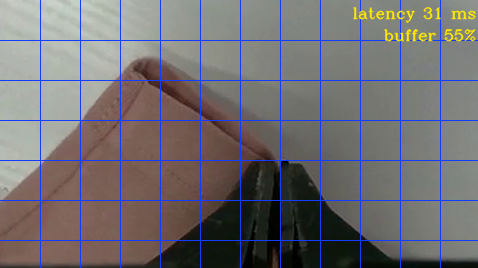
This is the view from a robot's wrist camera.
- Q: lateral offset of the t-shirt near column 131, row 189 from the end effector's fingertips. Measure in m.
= left by 0.041
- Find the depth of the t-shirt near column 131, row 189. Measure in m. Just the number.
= 0.161
